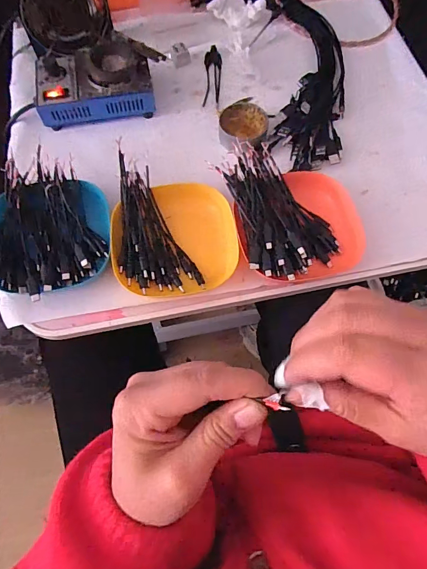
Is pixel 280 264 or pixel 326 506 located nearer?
pixel 326 506

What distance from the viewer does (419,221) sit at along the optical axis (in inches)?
18.27

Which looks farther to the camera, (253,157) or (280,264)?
(253,157)

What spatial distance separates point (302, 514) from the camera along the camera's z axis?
0.808 feet

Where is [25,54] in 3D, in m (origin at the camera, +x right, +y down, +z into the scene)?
(-0.285, -0.349, 0.585)

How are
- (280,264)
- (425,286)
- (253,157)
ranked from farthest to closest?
(425,286), (253,157), (280,264)

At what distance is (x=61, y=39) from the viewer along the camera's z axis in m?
0.552

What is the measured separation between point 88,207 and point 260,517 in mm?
360

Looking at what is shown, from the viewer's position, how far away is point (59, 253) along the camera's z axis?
0.431m

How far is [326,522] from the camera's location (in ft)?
0.764

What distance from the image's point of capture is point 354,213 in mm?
438

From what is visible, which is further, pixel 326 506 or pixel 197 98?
pixel 197 98

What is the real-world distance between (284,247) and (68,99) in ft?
1.114

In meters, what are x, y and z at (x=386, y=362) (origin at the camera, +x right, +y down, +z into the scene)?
(0.076, 0.034, 0.166)

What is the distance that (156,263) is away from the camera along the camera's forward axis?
0.424 metres

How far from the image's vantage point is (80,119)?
1.677ft

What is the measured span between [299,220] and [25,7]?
463 millimetres

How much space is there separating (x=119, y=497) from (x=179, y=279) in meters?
0.248

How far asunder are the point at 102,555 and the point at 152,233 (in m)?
0.312

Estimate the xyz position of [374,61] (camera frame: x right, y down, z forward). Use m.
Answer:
(0.240, -0.332, 0.569)

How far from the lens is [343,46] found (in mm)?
587

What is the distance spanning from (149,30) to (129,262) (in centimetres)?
42.6

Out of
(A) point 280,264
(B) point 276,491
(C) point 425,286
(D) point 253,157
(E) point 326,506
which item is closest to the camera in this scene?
(E) point 326,506
